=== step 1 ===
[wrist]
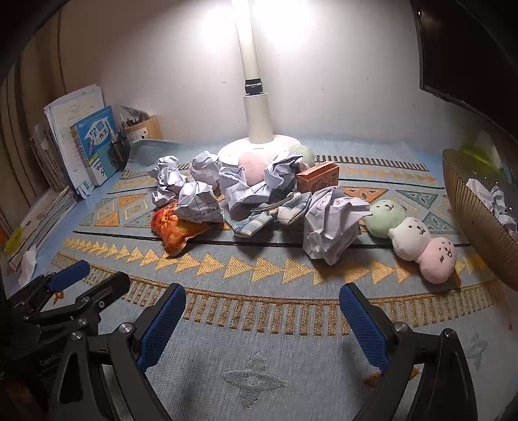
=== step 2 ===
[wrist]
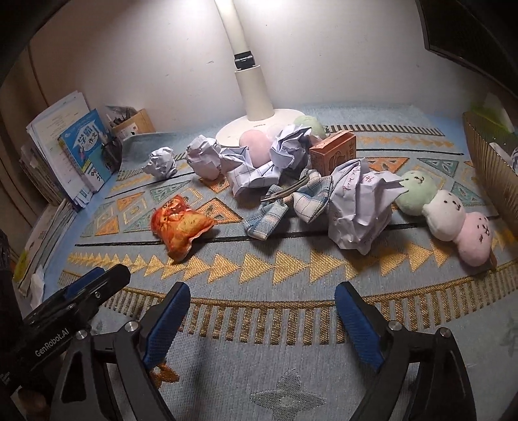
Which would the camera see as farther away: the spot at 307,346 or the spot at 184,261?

The spot at 184,261

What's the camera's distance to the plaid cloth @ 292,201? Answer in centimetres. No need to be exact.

Roughly 16 cm

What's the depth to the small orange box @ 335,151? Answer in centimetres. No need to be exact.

Roughly 17 cm

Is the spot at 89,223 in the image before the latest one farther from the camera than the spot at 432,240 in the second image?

Yes

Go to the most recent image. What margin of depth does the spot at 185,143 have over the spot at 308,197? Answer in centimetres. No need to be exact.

Roughly 23 cm

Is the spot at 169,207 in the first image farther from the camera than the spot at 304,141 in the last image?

Yes

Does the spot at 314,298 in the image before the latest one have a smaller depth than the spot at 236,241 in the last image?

Yes

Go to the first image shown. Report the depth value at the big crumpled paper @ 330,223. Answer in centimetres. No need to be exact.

Roughly 15 cm

